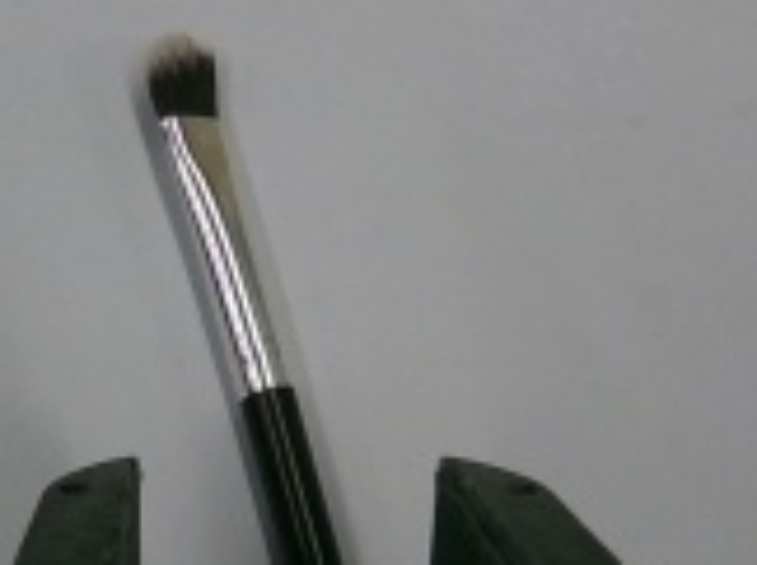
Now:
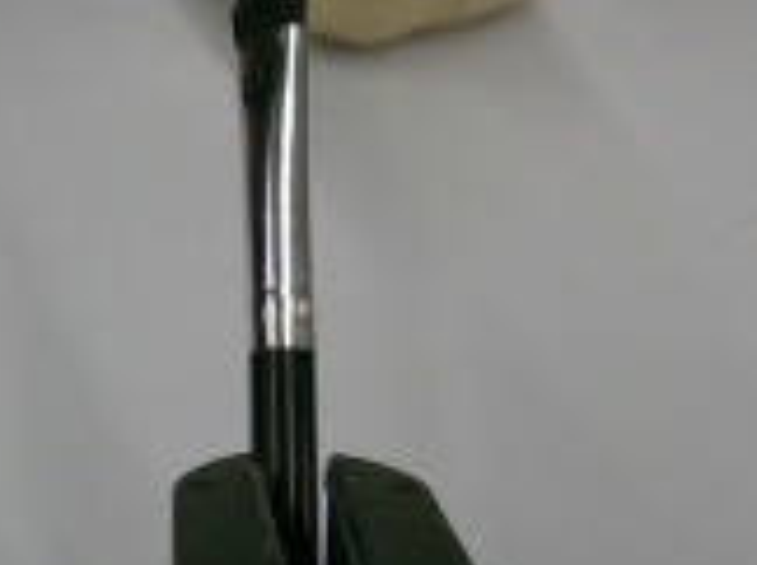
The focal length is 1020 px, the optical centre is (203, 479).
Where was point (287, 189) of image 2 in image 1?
moved
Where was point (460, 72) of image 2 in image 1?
out of view
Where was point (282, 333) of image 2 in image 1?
moved
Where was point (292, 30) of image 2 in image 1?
moved
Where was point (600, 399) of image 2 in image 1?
out of view
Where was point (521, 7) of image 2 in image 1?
out of view
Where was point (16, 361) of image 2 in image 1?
out of view
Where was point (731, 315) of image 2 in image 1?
out of view
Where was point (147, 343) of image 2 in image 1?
out of view
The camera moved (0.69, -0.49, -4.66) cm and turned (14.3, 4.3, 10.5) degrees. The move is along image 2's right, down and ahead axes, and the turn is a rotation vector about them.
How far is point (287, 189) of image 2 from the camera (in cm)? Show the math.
In image 1: it moved, so can't triangulate
Depth ≈ 9.7 cm
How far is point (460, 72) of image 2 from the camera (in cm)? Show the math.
In image 1: out of view, so can't triangulate
Depth ≈ 26.5 cm
